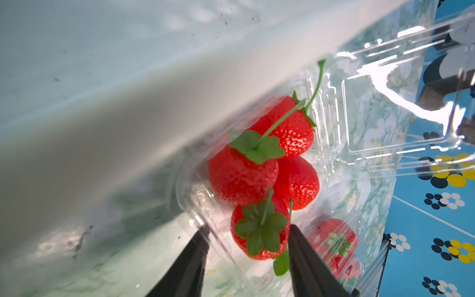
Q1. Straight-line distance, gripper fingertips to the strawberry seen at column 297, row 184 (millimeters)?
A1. 48 millimeters

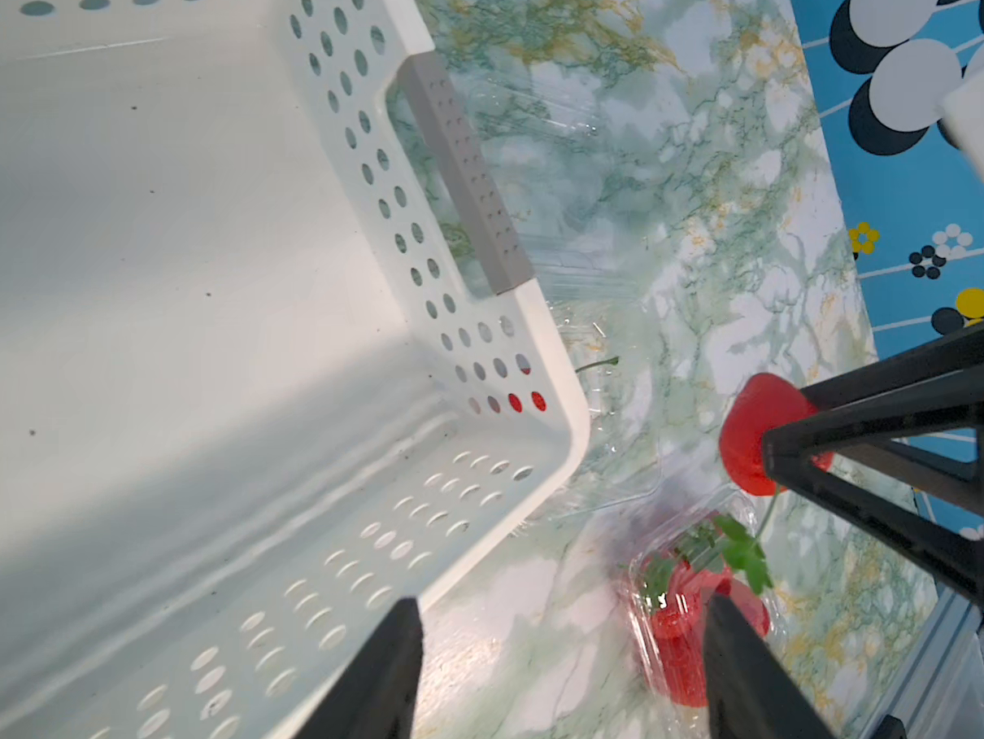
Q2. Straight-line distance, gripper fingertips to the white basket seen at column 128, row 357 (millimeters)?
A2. 181 millimeters

